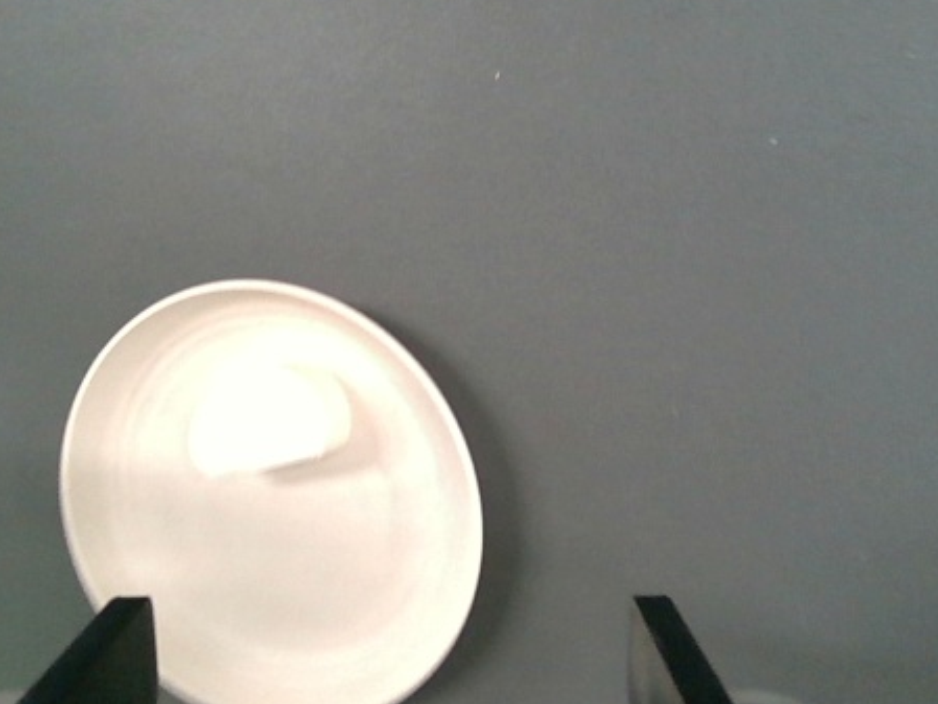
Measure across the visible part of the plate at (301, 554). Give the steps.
Real size ~ 19.3 cm
Opposite edges: (121, 329), (426, 679)
Size in the image = sqrt((426 - 121)**2 + (679 - 329)**2) = 464 px
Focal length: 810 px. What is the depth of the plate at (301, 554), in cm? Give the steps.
Distance from the camera = focal length * real size / size in the image = 810 * 19.3 / 464 = 33.7 cm
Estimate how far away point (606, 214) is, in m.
0.316
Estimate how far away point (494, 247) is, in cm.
32.8
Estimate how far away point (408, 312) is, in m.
0.340
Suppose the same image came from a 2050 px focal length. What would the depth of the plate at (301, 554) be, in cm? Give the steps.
Distance from the camera = focal length * real size / size in the image = 2050 * 19.3 / 464 = 85.3 cm
